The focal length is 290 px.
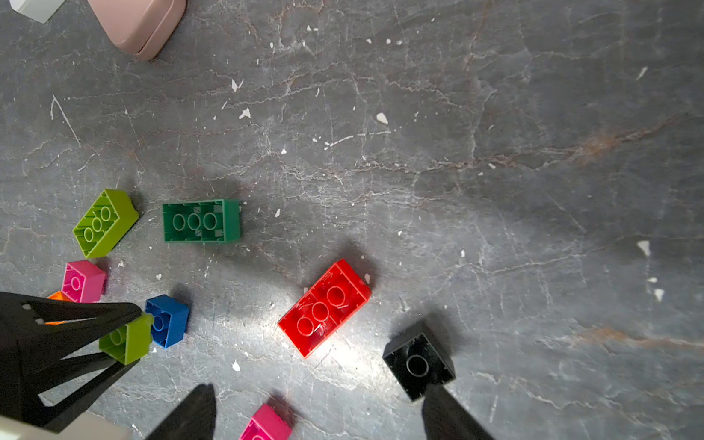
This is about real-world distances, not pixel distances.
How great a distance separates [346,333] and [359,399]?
4.8 centimetres

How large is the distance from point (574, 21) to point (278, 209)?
0.704 ft

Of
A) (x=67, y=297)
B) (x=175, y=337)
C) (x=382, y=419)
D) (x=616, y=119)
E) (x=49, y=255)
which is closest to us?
(x=616, y=119)

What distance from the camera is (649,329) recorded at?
0.579 ft

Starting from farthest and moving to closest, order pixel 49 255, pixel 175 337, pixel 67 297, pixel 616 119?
1. pixel 49 255
2. pixel 67 297
3. pixel 175 337
4. pixel 616 119

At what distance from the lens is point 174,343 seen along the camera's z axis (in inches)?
9.58

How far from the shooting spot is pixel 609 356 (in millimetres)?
181

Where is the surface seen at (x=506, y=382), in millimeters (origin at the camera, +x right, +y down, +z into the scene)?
(99, 99, 194)

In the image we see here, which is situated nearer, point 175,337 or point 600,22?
point 600,22

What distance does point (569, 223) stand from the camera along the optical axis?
184 mm

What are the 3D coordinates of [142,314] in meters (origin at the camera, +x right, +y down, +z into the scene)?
(-0.172, 0.072, 0.216)

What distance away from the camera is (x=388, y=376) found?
21.3 cm

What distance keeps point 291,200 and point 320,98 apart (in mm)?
75

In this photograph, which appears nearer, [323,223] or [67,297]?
[323,223]

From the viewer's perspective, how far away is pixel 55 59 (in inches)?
11.42

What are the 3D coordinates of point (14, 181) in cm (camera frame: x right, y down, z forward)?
(-41.9, -4.5, 31.8)

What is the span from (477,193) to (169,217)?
0.239 metres

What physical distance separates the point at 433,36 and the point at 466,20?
0.065ft

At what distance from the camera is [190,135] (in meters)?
0.249

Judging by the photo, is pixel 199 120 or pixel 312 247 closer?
pixel 312 247

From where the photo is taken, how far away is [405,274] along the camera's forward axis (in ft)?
0.682

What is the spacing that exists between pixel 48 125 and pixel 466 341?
18.37 inches

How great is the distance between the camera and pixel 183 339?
0.851ft
